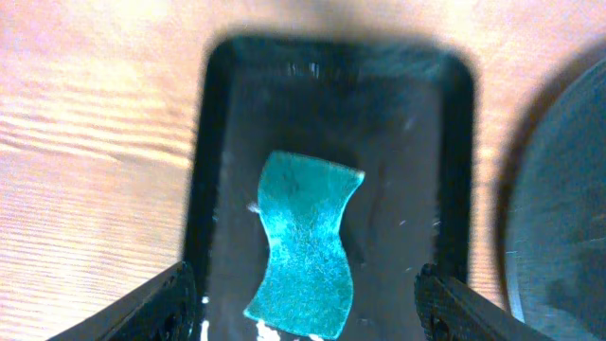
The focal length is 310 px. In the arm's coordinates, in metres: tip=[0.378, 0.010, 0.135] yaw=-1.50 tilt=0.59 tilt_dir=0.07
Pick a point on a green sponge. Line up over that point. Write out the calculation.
Green sponge: at (304, 297)
Going straight down, the gripper lands at: (303, 243)
Gap right in the picture: about 0.002 m
Gap up in the picture: about -0.035 m
Picture right, in the arm's axes = (cos(yaw), sin(yaw)) = (cos(-1.50), sin(-1.50)) = (0.071, -0.997)
Picture up, in the arm's axes = (-sin(yaw), cos(yaw)) = (0.997, 0.071)
Move = gap right * picture right + gap up * picture up = 0.002 * (0.071, -0.997) + (-0.035) * (0.997, 0.071) = (-0.035, -0.004) m
Goal = tip + move = (0.378, 0.010) + (-0.035, -0.004) = (0.343, 0.006) m
Distance to move = sqrt((-0.035)^2 + (-0.004)^2) = 0.035 m
Lined up already (within 0.02 m)? 0.035 >= 0.02, so no
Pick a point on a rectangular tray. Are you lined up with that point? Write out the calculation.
Rectangular tray: at (363, 105)
Going straight down, the gripper lands at: (303, 243)
Gap right in the picture: about 0.047 m
Gap up in the picture: about 0.105 m
Picture right, in the arm's axes = (cos(yaw), sin(yaw)) = (cos(-1.50), sin(-1.50)) = (0.071, -0.997)
Picture up, in the arm's axes = (-sin(yaw), cos(yaw)) = (0.997, 0.071)
Move = gap right * picture right + gap up * picture up = 0.047 * (0.071, -0.997) + 0.105 * (0.997, 0.071) = (0.108, -0.039) m
Goal = tip + move = (0.378, 0.010) + (0.108, -0.039) = (0.486, -0.029) m
Distance to move = sqrt(0.108^2 + (-0.039)^2) = 0.115 m
Lined up (within 0.02 m)? 0.115 >= 0.02, so no
